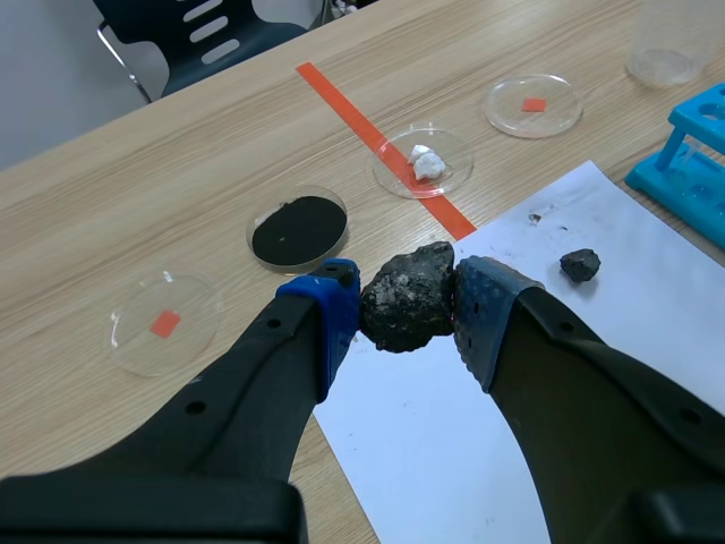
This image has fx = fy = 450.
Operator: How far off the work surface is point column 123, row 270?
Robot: 0.0 cm
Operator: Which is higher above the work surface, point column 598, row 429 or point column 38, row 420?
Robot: point column 598, row 429
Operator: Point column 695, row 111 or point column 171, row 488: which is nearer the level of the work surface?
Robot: point column 695, row 111
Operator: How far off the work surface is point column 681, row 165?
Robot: 1.7 cm
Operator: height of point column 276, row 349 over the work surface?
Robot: 21.2 cm
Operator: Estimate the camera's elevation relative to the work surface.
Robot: 29.2 cm
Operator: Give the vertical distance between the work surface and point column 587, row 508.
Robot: 19.4 cm
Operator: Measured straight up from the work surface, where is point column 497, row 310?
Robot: 19.2 cm
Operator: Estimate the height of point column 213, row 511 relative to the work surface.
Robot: 24.0 cm
